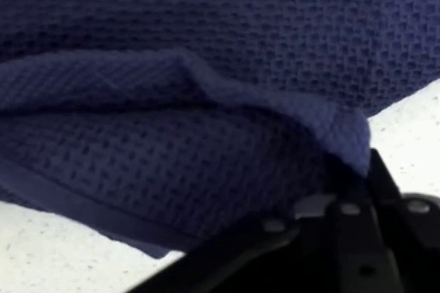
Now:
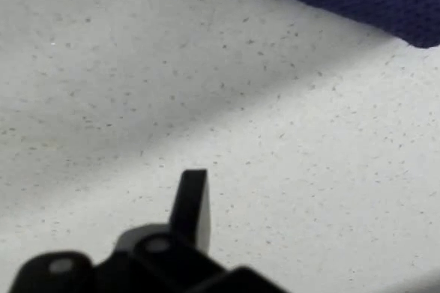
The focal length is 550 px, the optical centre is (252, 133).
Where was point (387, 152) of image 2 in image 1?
hidden
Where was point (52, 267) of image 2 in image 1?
on the gripper
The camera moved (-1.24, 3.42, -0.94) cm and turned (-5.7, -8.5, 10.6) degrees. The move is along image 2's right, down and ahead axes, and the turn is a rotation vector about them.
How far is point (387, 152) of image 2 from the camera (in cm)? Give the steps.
Match in image 1: hidden, so can't triangulate
Depth ≈ 34.1 cm
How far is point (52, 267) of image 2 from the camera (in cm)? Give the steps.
Match in image 1: it moves with the camera, so can't triangulate
Depth ≈ 10.6 cm
